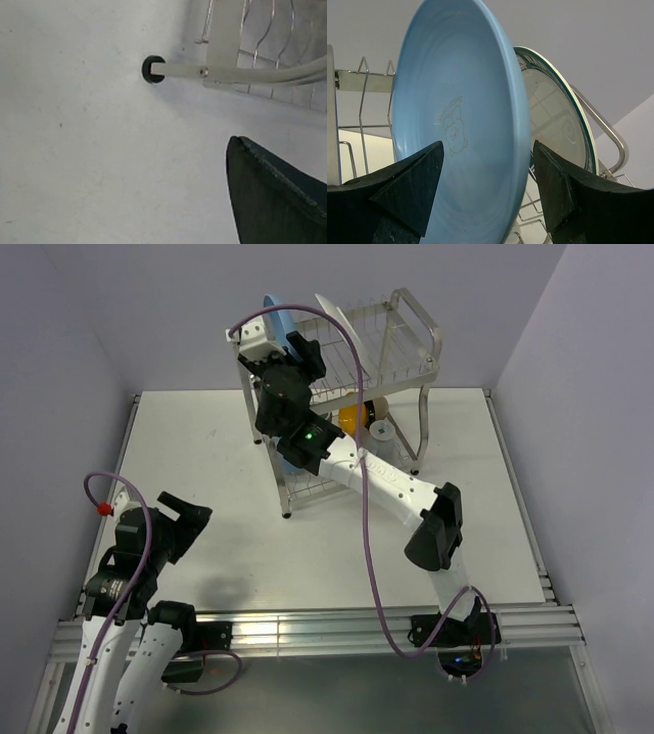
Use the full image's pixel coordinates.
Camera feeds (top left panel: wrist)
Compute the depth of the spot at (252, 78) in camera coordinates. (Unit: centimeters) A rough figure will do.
34 cm
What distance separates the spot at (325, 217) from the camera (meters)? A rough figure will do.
0.09 m
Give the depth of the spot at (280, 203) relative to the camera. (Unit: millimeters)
102 mm
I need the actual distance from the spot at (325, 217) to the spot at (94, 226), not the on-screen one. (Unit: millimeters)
324 mm
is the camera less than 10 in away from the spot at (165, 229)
No
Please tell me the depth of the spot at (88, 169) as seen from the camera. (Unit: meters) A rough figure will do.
0.38 m
